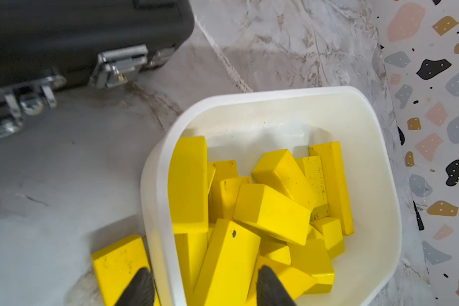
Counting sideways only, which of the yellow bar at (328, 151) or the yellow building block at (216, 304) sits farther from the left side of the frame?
the yellow bar
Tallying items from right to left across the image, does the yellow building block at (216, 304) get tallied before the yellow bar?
no
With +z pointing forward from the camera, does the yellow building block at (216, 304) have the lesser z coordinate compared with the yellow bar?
yes
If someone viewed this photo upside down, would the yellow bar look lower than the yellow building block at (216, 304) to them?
yes
